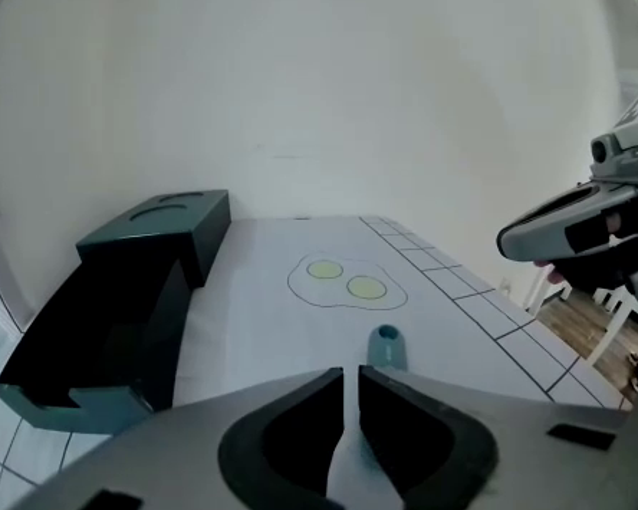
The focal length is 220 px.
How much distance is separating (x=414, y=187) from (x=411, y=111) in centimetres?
17.8

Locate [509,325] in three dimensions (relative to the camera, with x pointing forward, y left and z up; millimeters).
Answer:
(174, -203, -75)

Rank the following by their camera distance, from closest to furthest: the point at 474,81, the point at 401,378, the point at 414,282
the point at 401,378
the point at 414,282
the point at 474,81

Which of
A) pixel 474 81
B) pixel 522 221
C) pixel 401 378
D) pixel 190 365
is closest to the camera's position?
pixel 401 378

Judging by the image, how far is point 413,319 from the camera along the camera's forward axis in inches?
7.62

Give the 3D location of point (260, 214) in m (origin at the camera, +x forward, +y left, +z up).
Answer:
(0.446, 0.121, 0.084)

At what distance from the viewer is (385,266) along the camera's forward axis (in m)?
0.287

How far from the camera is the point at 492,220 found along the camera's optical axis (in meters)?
0.591

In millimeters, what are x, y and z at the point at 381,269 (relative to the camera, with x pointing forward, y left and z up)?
(280, -83, -19)

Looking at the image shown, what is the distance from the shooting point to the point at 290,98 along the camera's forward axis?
36.3 cm

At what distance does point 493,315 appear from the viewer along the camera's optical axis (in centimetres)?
19.1

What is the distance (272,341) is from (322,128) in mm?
396

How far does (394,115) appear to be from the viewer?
1.338ft

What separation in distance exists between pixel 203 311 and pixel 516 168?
2.943 ft

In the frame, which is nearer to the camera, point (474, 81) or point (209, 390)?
point (209, 390)

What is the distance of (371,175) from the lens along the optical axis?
1.503 feet

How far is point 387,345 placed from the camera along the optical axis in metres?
0.147

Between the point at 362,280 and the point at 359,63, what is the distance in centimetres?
42.6

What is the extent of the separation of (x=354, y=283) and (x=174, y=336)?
0.613 ft

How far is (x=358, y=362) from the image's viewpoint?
0.501ft

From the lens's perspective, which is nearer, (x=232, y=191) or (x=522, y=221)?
(x=522, y=221)

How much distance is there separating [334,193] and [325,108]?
0.173m

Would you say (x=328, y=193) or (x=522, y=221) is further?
(x=328, y=193)
